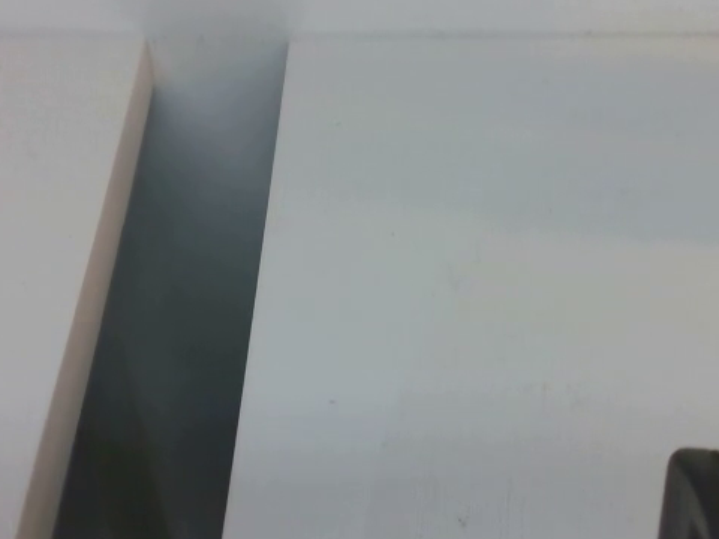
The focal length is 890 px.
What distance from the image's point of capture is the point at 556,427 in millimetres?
306

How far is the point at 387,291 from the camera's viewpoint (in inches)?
14.22

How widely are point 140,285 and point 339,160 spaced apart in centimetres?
24.5

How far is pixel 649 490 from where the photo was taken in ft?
0.936

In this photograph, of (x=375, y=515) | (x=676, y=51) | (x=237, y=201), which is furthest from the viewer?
(x=237, y=201)

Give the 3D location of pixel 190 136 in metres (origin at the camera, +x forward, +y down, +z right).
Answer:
(0.565, -0.083, -0.105)

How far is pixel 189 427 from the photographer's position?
2.303 feet

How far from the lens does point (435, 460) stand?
0.296m

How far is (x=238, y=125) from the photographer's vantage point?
0.562 metres

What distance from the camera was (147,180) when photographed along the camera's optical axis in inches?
22.88

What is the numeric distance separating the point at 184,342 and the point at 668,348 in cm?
40.2

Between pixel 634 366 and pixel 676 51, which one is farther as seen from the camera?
pixel 676 51

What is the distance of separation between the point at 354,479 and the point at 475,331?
83mm

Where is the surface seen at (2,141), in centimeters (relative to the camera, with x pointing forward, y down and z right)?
(45.1, -6.3, -17.5)

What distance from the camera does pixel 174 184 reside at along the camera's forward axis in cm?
58.3

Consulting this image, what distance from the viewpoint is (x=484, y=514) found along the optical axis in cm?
27.9

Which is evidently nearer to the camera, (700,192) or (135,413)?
(700,192)

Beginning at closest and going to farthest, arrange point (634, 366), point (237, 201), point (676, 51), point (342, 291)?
point (634, 366), point (342, 291), point (676, 51), point (237, 201)

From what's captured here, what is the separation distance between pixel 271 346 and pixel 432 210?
10.8cm

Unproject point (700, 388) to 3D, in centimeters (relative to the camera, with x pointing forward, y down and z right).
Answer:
(31.8, 4.3, 12.2)

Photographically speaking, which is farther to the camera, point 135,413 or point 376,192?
point 135,413

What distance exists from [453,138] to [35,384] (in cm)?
23.1

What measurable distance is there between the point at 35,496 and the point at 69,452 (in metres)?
0.032
